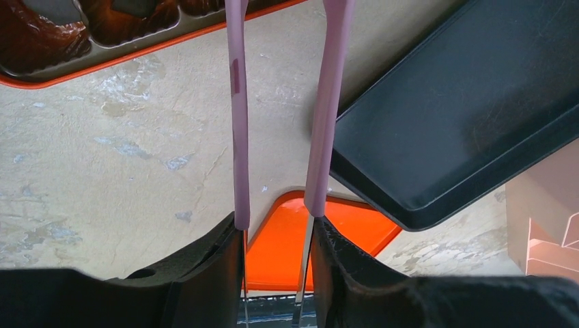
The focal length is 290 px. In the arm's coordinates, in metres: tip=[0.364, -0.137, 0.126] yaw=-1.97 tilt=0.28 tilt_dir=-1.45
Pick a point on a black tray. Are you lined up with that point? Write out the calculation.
Black tray: pixel (467, 113)
Where the gripper would land: (249, 110)
Gap right in the image ~ 0.211 m
Gap up in the image ~ -0.026 m
Image right, in the arm's axes = (cos(yaw), sin(yaw)) = (cos(-1.97), sin(-1.97)) = (-0.389, -0.921)
Image up, in the arm's axes = (-sin(yaw), cos(yaw)) = (0.921, -0.389)
Move = gap right * image right + gap up * image up = 0.211 * (-0.389, -0.921) + (-0.026) * (0.921, -0.389) = (-0.106, -0.184) m
Target = tip + move = (0.364, -0.137) + (-0.106, -0.184) = (0.258, -0.321) m
Distance to move = sqrt((-0.106)**2 + (-0.184)**2) = 0.212 m
Lined up (within 0.02 m)? 0.212 >= 0.02, so no
